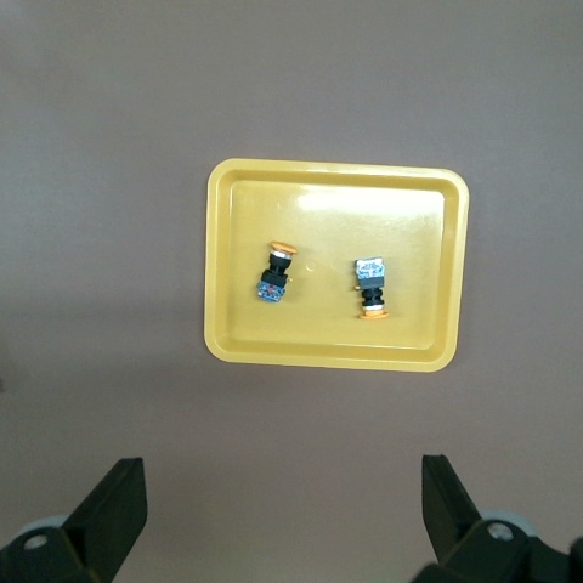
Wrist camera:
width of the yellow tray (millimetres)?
Something like 331 millimeters.
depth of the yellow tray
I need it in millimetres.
Close to 625 millimeters.
